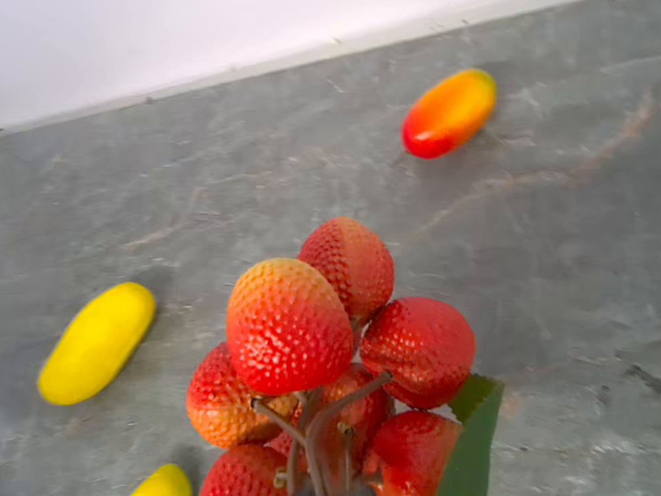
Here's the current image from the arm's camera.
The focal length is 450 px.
Is the small red-orange-yellow mango-like fruit at (448, 114) more than 2 cm wide? Yes or no? -> Yes
Horizontal centring check: should the small red-orange-yellow mango-like fruit at (448, 114) move left or right, with the camera held still? -> left
